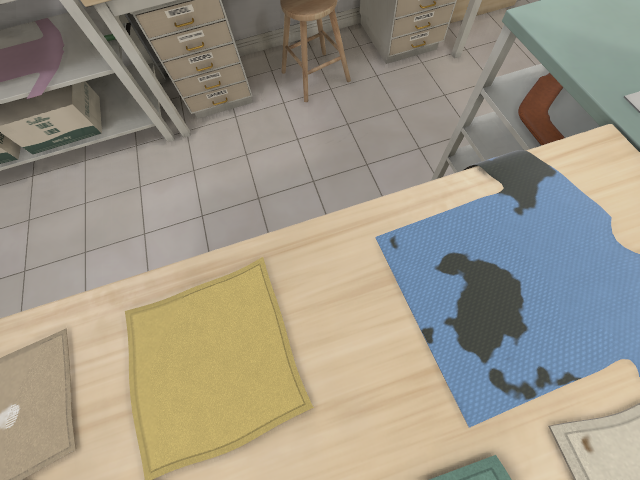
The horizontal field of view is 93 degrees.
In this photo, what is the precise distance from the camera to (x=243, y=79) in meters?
1.686

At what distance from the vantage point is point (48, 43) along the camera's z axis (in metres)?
1.469

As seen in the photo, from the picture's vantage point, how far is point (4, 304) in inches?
57.37

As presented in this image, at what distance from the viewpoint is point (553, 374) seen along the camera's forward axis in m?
0.417

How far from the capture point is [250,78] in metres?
1.965

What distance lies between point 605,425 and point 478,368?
0.522 feet

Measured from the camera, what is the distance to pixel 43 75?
137.6 cm

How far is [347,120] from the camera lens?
1.770 m

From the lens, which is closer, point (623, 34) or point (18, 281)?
point (623, 34)

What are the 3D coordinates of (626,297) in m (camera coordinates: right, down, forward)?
(0.458, 0.086, 0.450)

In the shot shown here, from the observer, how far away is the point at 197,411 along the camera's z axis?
1.399 ft

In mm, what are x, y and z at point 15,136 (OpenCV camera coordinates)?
(-1541, -524, 1525)

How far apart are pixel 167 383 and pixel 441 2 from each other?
2132mm

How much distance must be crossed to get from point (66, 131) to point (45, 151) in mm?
190

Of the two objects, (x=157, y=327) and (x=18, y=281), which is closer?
(x=157, y=327)

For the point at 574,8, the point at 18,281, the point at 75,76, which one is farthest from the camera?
the point at 18,281

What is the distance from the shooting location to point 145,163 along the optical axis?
1743 mm

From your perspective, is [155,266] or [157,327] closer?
[157,327]

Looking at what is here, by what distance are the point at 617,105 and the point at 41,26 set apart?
235.5 centimetres

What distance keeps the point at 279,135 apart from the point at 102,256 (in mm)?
1133

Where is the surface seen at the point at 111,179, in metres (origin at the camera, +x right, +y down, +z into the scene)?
(-1.186, -0.344, 1.714)

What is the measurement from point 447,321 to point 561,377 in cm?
16.1

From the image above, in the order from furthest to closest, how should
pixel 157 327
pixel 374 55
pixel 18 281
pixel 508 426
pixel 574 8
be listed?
pixel 374 55, pixel 18 281, pixel 574 8, pixel 157 327, pixel 508 426
